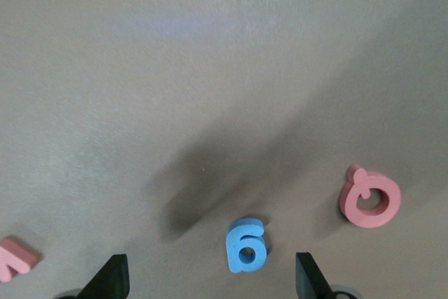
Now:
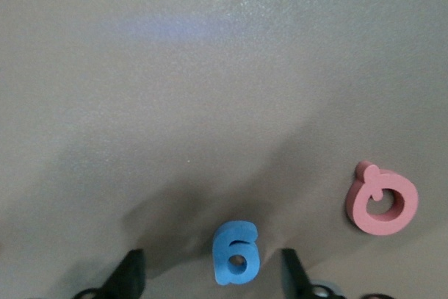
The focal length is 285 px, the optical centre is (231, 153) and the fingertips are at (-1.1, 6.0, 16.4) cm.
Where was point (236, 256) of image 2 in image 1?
[246, 248]
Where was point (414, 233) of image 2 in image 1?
[399, 225]
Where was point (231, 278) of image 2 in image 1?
[242, 266]
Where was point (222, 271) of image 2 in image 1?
[234, 261]
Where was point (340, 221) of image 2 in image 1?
[334, 215]
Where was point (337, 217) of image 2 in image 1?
[331, 212]
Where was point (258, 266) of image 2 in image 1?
[265, 256]
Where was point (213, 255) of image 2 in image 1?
[226, 248]
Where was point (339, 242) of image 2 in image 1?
[333, 233]
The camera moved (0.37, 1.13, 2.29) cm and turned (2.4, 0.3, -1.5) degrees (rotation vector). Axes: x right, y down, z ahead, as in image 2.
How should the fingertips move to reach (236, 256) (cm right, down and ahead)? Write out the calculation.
Match in image 1: (246, 248)
Lens distortion: small
Without the rotation = (246, 248) rotated by (-2.4, -0.3, 1.5) degrees = (242, 262)
Shift in x = 242 − 236 = 6 px, too small to triangulate
Depth by eye ≈ 15.0 cm
Right of the camera = (x − centre x) × depth / focal length = (236 − 231) × 15.0 / 285 = 0.3 cm
Down from the camera = (y − centre y) × depth / focal length = (256 − 153) × 15.0 / 285 = 5.4 cm
From the fingertips = (right, down, depth) − fingertips = (0.3, 5.4, 15.0) − (-1.1, 6.0, 16.4) = (1.4, -0.6, -1.4) cm
Between the fingers? yes
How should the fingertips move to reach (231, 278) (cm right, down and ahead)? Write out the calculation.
Match in image 1: (242, 266)
Lens distortion: small
Without the rotation = (242, 266) rotated by (-2.4, -0.3, 1.5) degrees = (238, 280)
Shift in x = 238 − 231 = 7 px, too small to triangulate
Depth by eye ≈ 14.7 cm
Right of the camera = (x − centre x) × depth / focal length = (231 − 231) × 14.7 / 285 = 0.0 cm
Down from the camera = (y − centre y) × depth / focal length = (278 − 153) × 14.7 / 285 = 6.4 cm
From the fingertips = (right, down, depth) − fingertips = (0.0, 6.4, 14.7) − (-1.1, 6.0, 16.4) = (1.1, 0.4, -1.7) cm
Between the fingers? yes
